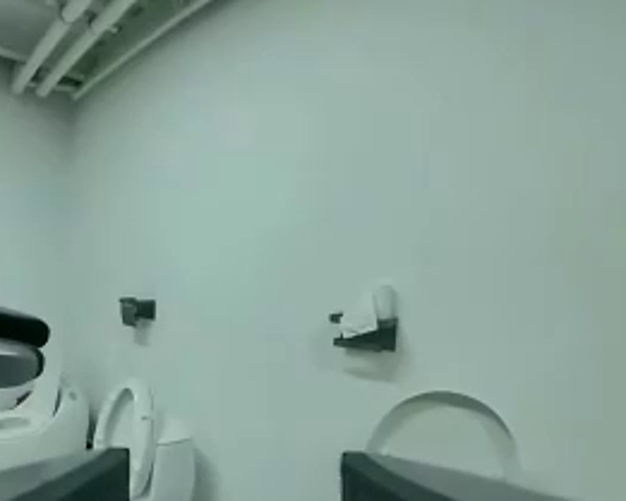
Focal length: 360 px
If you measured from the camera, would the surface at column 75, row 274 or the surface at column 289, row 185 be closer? the surface at column 289, row 185
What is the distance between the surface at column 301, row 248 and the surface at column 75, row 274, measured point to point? approximately 1.78 m
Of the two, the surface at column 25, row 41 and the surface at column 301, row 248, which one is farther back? the surface at column 25, row 41
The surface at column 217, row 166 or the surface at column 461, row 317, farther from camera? the surface at column 217, row 166
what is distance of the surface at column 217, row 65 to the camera approximately 1.51 m
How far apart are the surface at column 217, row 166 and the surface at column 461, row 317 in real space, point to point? approximately 1.07 m
